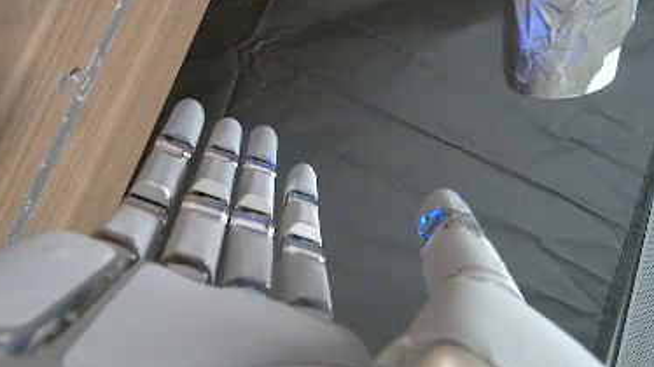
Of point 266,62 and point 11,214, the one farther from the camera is point 266,62.
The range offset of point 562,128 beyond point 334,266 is 16 centimetres.
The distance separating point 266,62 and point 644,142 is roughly 71 centimetres.
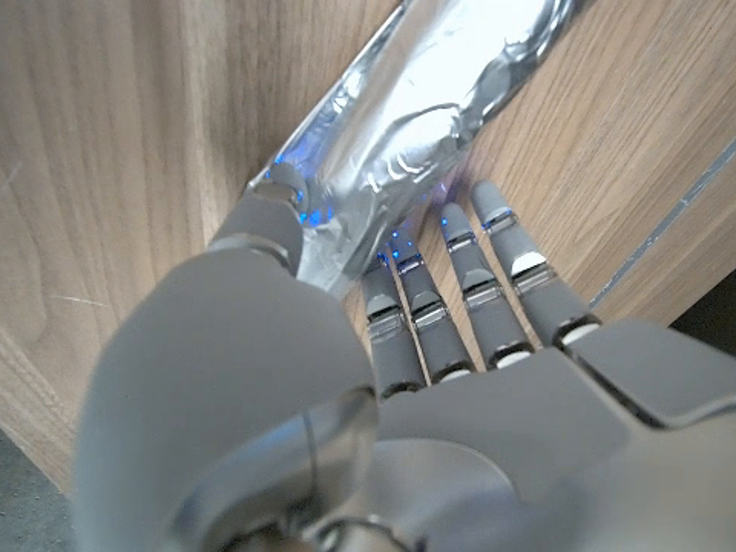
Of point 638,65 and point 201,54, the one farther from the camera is point 638,65.
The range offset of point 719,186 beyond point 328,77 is 13 centimetres.
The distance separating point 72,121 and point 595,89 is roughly 23 centimetres.
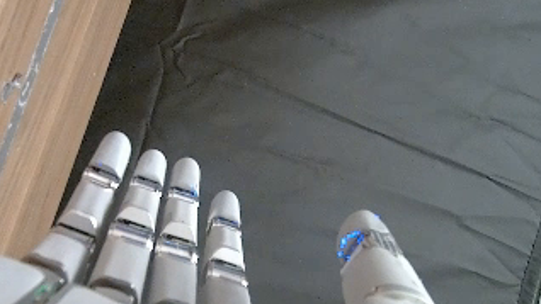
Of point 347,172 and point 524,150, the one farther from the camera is point 524,150.
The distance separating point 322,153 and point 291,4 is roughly 23 centimetres.
